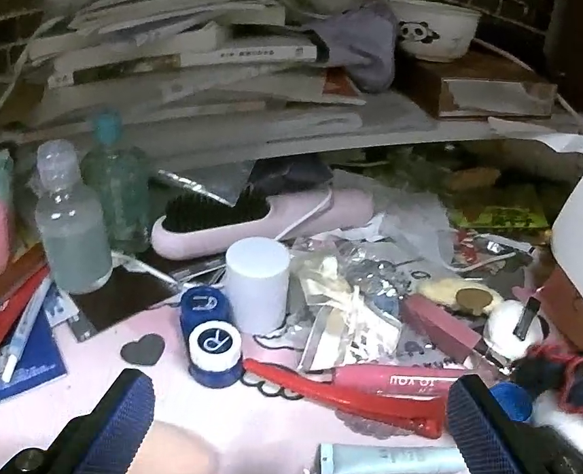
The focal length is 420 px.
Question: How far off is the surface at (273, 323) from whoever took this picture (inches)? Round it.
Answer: 10 in

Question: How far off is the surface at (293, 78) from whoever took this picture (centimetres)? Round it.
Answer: 37 cm

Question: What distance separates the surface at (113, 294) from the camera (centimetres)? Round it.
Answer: 28 cm

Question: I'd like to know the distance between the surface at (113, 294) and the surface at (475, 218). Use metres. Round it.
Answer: 0.34 m

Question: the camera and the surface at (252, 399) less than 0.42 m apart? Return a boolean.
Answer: True

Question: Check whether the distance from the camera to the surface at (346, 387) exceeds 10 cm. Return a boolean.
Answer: True

